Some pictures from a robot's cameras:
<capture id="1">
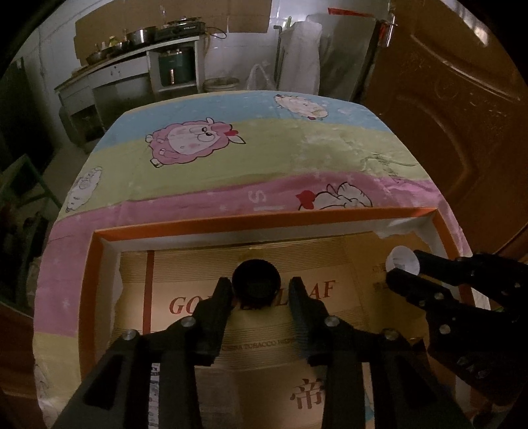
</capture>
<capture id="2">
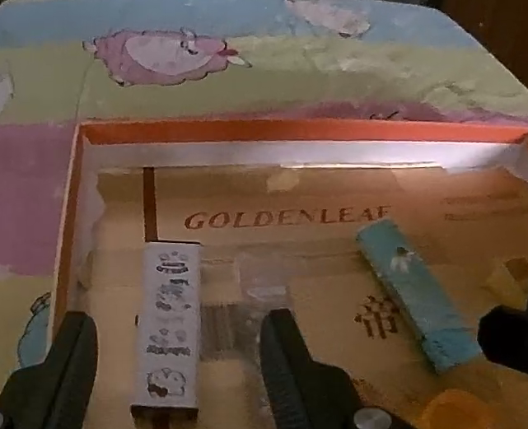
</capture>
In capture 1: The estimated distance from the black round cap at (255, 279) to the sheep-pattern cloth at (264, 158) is 5 in.
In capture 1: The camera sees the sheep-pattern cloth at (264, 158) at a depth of 8 in.
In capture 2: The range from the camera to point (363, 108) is 14 in.
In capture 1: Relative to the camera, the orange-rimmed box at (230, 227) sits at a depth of 5 in.
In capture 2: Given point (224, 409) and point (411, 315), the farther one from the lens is point (411, 315).
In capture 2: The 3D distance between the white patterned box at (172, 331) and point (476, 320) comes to 6 in.
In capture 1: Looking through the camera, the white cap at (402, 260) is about 5 in away.
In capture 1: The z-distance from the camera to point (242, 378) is 4 in.
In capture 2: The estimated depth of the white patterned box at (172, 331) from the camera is 7 in.
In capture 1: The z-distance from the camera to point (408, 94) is 18 in.
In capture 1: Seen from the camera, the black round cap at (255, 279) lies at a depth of 5 in.
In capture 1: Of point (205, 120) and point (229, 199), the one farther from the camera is point (205, 120).
